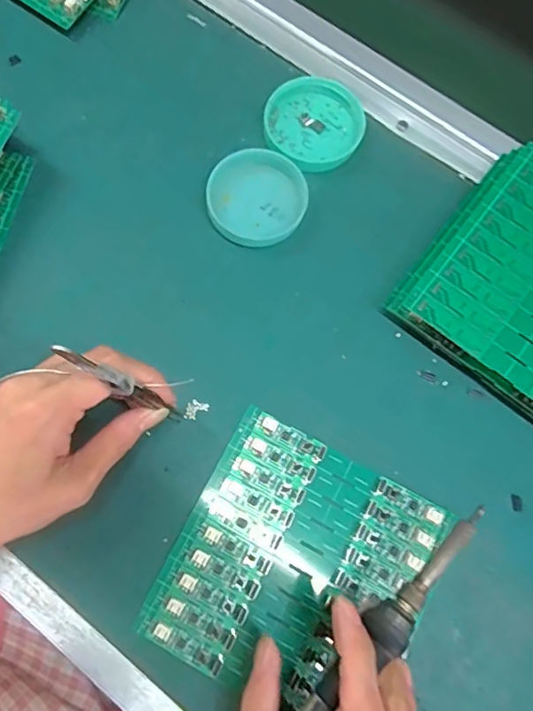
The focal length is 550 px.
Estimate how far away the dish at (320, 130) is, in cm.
37.5
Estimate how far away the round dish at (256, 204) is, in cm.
35.5
